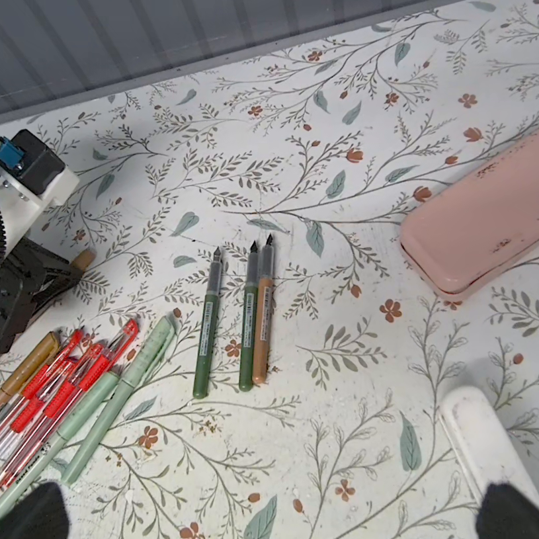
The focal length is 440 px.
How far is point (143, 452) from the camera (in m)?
0.34
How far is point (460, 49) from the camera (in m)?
0.45
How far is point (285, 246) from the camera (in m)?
0.40
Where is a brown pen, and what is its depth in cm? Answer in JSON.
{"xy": [45, 348], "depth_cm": 39.3}
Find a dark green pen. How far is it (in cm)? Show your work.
Location: (213, 271)
Endpoints: (199, 397), (218, 247)
Size in the image = √((218 - 199)² + (397 - 247)²) = 151 px
True size ≈ 12.3 cm
Distance = focal length · true size / size in the image = 440 · 12.3 / 151 = 35.8 cm
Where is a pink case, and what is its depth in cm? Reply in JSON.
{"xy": [504, 207], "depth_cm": 32.8}
